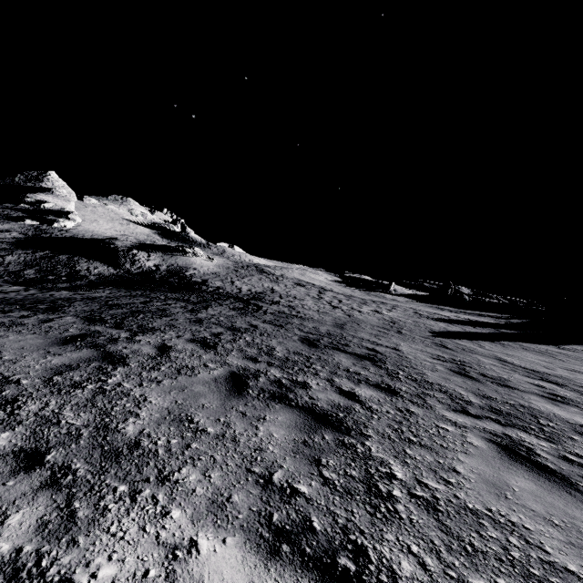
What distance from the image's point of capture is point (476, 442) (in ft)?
12.7

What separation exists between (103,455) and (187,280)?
27.0 m

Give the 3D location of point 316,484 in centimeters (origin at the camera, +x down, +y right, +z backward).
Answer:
(177, 23, -268)

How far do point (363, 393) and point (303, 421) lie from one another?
1.72m

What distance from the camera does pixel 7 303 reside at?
33.4 ft

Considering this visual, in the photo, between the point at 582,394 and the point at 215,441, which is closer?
the point at 215,441

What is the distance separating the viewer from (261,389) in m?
4.82

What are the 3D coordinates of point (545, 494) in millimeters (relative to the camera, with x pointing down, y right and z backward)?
(2021, 2529, -2906)

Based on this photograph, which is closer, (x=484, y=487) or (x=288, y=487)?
(x=288, y=487)

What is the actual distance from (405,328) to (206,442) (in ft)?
44.8

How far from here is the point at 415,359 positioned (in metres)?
8.38

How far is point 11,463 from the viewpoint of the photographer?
8.16 feet

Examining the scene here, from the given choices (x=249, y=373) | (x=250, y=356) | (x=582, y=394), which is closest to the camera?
(x=249, y=373)

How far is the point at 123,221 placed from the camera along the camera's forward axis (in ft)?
230

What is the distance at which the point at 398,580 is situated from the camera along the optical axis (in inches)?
73.4

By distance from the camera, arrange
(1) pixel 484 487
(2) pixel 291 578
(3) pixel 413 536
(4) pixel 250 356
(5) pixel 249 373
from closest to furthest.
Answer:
(2) pixel 291 578 → (3) pixel 413 536 → (1) pixel 484 487 → (5) pixel 249 373 → (4) pixel 250 356

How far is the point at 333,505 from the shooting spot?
245 cm

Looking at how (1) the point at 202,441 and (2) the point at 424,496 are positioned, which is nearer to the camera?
(2) the point at 424,496

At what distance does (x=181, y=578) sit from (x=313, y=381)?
3991 mm

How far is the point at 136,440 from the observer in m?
3.04

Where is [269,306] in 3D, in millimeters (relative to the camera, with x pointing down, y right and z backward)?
(851, -1263, -16500)

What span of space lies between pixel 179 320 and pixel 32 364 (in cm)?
521

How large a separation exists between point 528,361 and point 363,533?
11974 millimetres
